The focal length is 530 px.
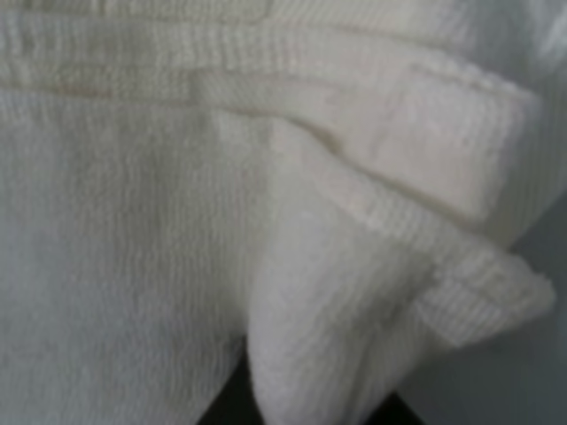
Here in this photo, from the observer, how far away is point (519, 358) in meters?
0.116

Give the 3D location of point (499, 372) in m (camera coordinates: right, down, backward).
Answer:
(0.047, 0.034, -0.117)

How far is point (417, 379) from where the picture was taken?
0.391 ft

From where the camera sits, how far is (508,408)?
11.9 centimetres

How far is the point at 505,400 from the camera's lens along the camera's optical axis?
11.9cm

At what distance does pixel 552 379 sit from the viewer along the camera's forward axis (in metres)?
0.116

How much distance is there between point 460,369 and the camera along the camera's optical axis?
0.117 meters

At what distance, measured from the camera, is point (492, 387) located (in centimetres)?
11.8

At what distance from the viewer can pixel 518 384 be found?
117 millimetres

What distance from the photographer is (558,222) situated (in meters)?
0.106
